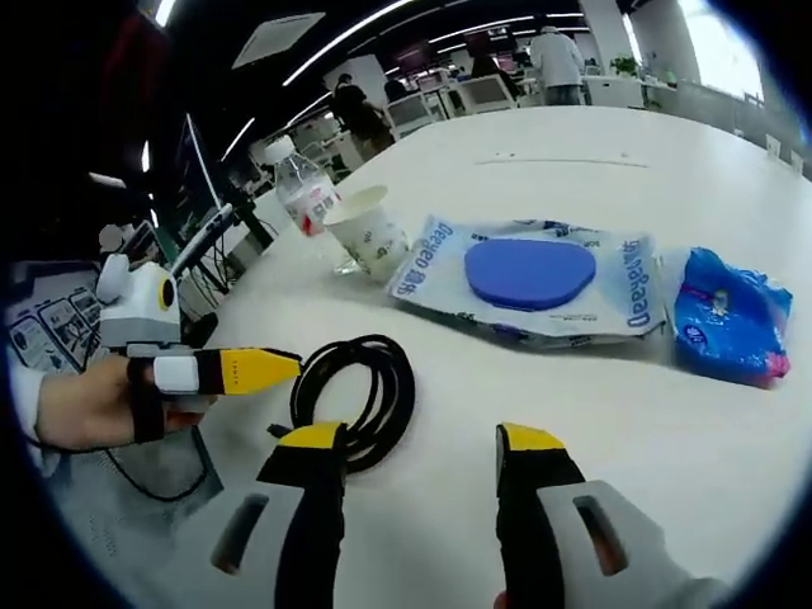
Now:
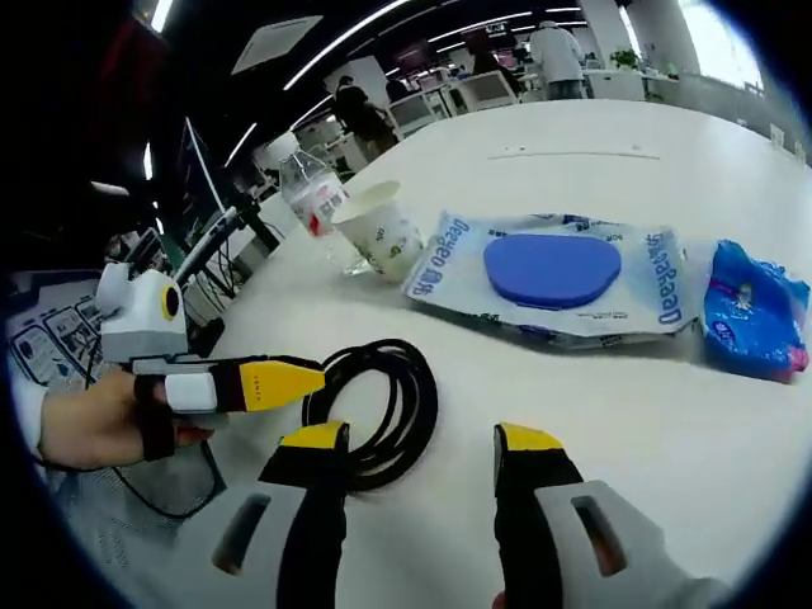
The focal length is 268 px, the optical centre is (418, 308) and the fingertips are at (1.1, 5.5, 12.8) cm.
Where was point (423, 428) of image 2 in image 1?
[401, 416]
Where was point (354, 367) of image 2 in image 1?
[340, 360]
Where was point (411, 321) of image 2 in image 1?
[394, 319]
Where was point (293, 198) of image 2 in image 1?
[288, 199]
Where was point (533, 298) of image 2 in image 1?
[509, 300]
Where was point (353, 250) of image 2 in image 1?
[342, 251]
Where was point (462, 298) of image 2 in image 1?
[442, 298]
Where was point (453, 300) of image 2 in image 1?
[434, 299]
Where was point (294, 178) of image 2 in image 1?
[290, 176]
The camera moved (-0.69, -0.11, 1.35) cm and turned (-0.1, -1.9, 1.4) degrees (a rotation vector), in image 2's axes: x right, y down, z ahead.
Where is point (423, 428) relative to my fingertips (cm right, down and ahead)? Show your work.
Same point in image 1: (401, 416)
Lens distortion: too large to triangulate
Depth by eye: about 14.0 cm
Right of the camera: about 0.3 cm
Down from the camera: about 6.7 cm
From the fingertips = (right, down, depth) - fingertips = (0.3, 6.7, 14.0) - (1.1, 5.5, 12.8) = (-0.8, 1.2, 1.2) cm
Between the fingers? maybe
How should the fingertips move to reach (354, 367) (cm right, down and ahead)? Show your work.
Same point in image 1: (340, 360)
Lens distortion: small
Without the rotation = (340, 360) rotated by (0.1, 1.9, -1.4) degrees = (351, 361)
Parallax in y = 361 - 367 = -6 px, too small to triangulate
Depth by eye: about 19.7 cm
Right of the camera: about -4.9 cm
Down from the camera: about 4.5 cm
From the fingertips = (right, down, depth) - fingertips = (-4.9, 4.5, 19.7) - (1.1, 5.5, 12.8) = (-6.0, -1.0, 6.9) cm
Between the fingers? no
